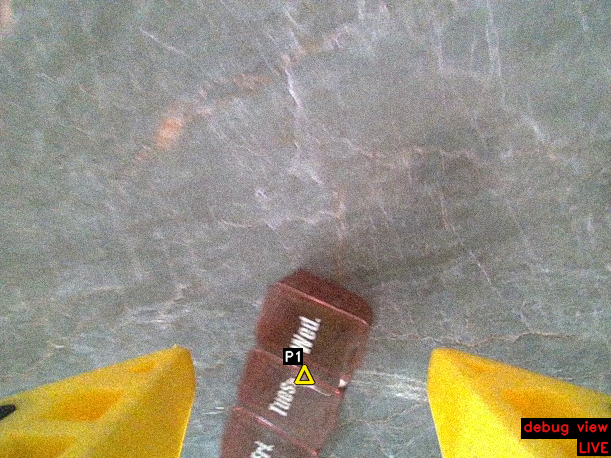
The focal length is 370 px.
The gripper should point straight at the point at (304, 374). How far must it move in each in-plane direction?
left 2 millimeters; down 36 millimeters
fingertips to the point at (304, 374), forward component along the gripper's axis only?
30 millimeters
